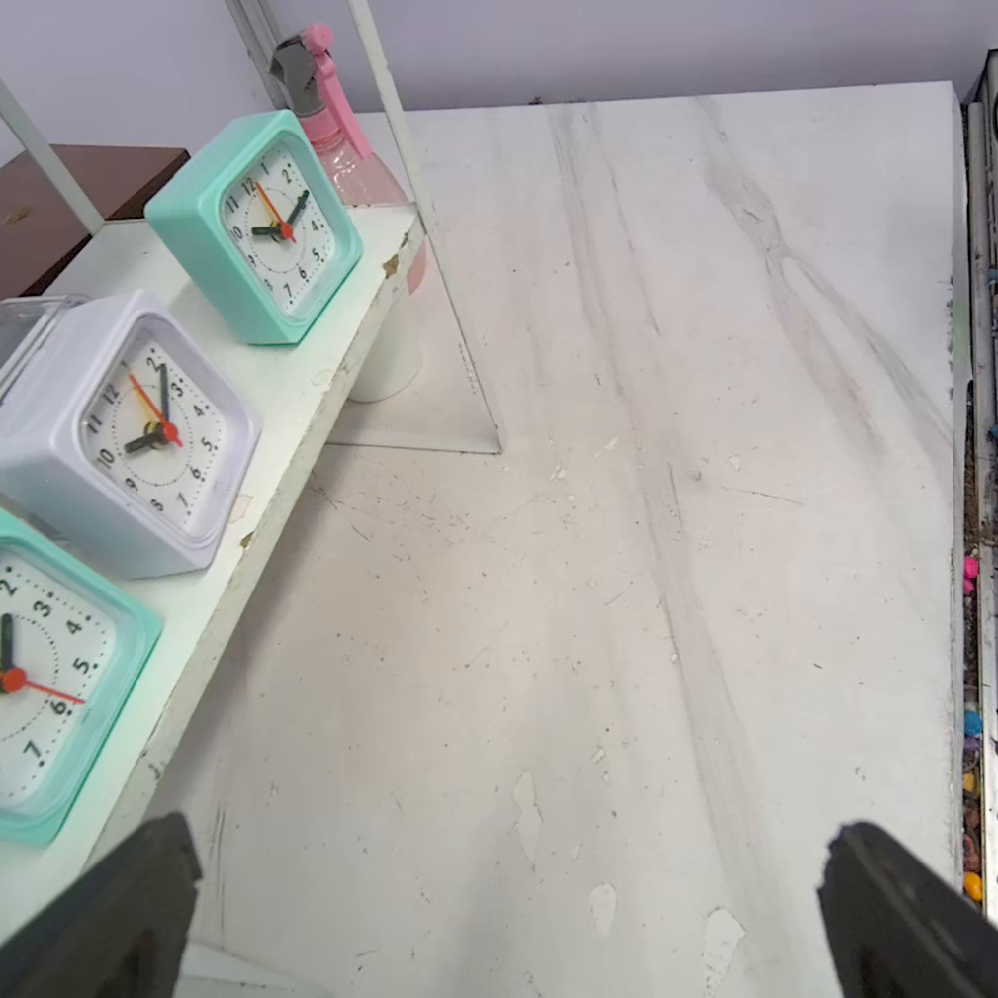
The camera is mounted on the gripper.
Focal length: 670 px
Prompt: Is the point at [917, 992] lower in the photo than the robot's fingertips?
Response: Yes.

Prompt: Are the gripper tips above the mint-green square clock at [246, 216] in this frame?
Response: No.

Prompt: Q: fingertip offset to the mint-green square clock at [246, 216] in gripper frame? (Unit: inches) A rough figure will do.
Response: 4 in to the left, 2 in up, 8 in forward.

